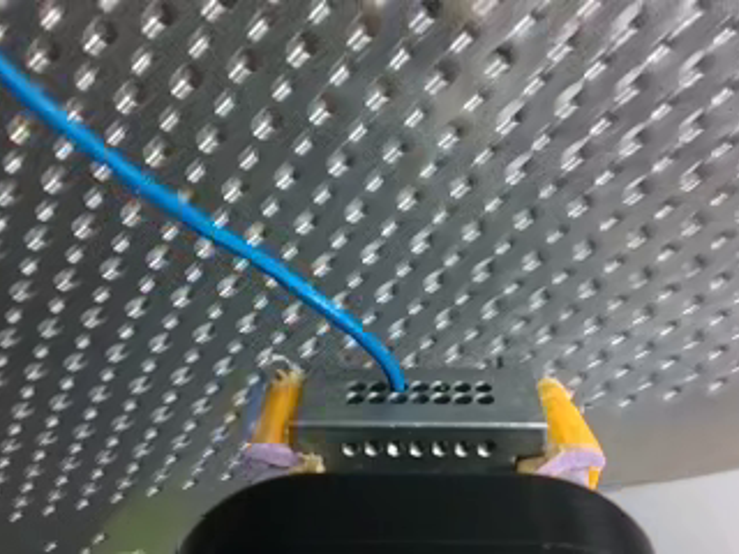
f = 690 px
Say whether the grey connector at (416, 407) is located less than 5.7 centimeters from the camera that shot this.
no
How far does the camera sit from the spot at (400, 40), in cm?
22.2 centimeters
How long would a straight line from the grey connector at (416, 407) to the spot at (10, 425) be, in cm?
28.8 centimeters
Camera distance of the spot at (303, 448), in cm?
11.6 centimeters
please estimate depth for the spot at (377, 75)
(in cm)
22.9 centimeters
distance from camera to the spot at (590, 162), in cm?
24.4 centimeters
